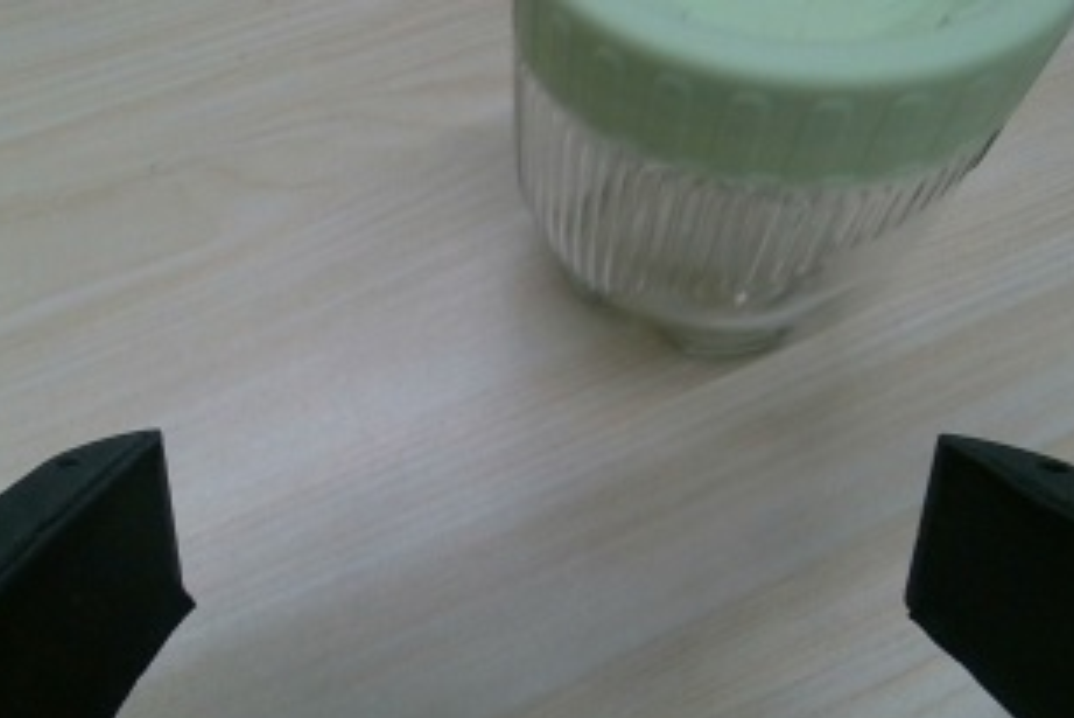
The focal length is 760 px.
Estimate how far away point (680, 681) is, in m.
0.128
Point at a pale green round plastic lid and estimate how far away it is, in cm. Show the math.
Location: (785, 89)
Opposite edges: (550, 91), (1026, 91)
Size in pixels = 1026 - 550 = 476 px
Physical size: about 6.3 cm
Distance from the camera = focal length * physical size / size in pixels = 760 * 6.3 / 476 = 10.1 cm
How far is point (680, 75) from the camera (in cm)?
9.7
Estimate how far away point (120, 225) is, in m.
0.183
